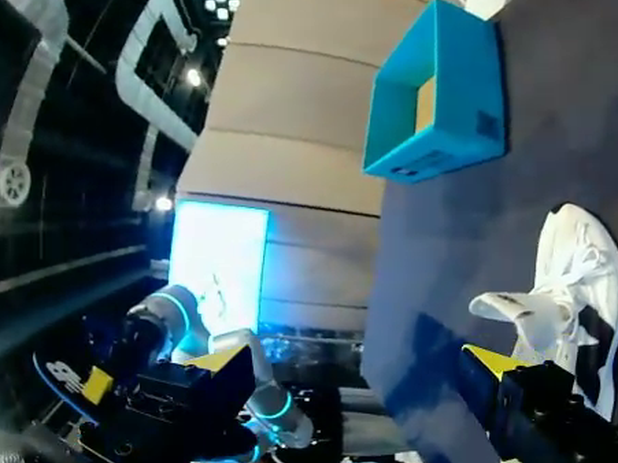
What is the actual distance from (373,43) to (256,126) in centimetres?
125.3

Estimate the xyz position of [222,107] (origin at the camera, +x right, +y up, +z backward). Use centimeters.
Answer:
(-75.0, 102.7, -219.0)

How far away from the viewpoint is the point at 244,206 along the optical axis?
1.889 metres

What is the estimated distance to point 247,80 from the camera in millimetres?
2158

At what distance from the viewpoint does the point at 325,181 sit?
207.3 cm

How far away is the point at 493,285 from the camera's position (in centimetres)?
37.2

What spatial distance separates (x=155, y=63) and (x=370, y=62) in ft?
14.691

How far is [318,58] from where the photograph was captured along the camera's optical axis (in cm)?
215.8

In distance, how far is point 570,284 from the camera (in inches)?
6.61

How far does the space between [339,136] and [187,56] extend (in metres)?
4.875

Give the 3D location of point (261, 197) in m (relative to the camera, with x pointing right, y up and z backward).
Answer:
(-0.326, 0.226, -1.924)

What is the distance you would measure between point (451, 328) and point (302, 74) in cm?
229.7

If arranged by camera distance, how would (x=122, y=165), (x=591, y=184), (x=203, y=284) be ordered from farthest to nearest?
(x=122, y=165)
(x=203, y=284)
(x=591, y=184)

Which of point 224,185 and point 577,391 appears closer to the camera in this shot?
point 577,391

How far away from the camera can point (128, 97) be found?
374.3 cm

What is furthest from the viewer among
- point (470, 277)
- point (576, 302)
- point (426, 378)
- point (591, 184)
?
point (426, 378)

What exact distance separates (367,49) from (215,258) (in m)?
2.089

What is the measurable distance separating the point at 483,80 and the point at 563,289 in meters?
0.369

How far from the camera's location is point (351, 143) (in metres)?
2.279

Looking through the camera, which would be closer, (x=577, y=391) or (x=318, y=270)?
(x=577, y=391)

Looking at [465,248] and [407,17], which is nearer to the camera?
[465,248]

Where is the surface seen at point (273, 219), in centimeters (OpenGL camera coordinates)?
(-24.1, 7.9, -194.1)

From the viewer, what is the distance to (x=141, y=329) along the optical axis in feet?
1.077
